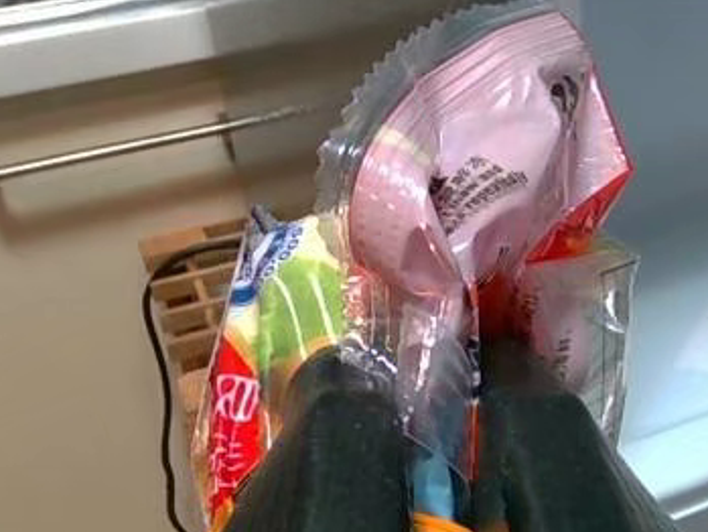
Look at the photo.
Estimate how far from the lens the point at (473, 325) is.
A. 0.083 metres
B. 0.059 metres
A.
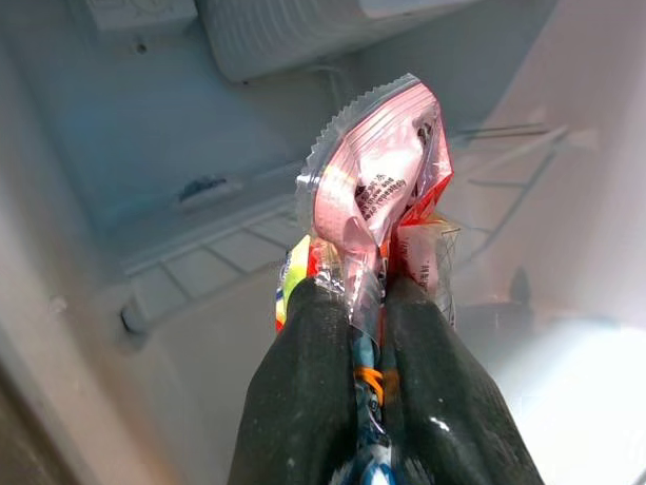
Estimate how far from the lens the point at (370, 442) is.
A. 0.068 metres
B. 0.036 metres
A.
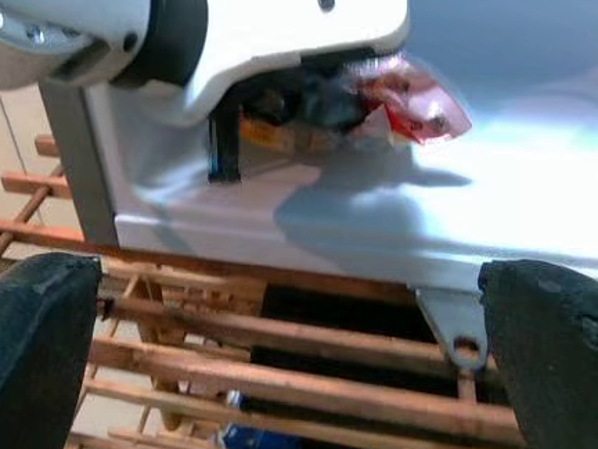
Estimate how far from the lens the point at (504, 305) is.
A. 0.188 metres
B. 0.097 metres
B.
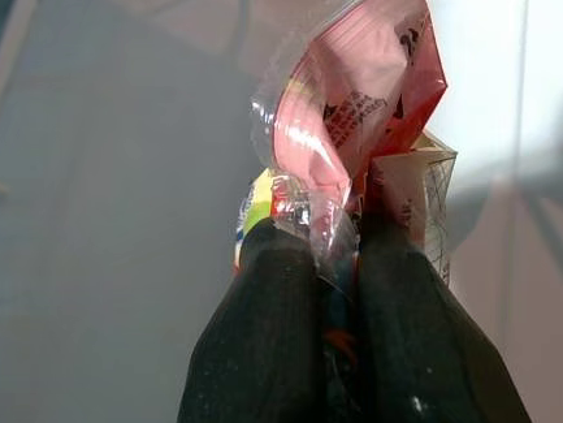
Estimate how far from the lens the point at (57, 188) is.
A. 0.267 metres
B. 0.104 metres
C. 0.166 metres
A.
